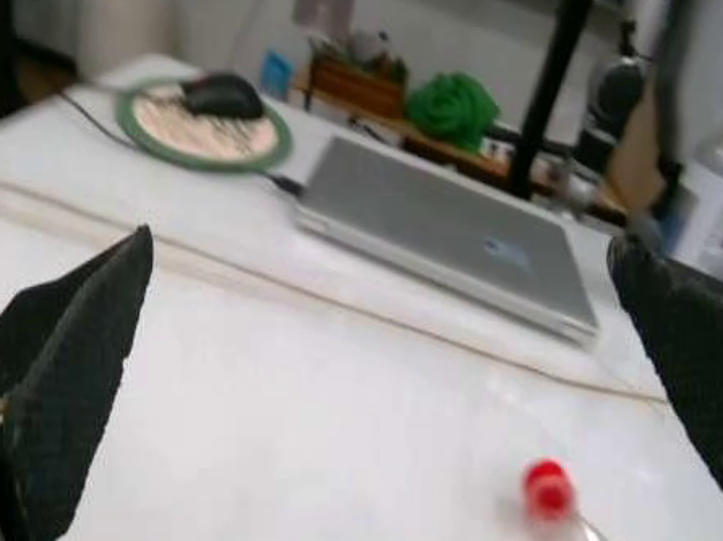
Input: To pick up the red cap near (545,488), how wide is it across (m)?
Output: 0.029 m.
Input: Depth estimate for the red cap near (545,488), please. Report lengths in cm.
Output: 33.1 cm.
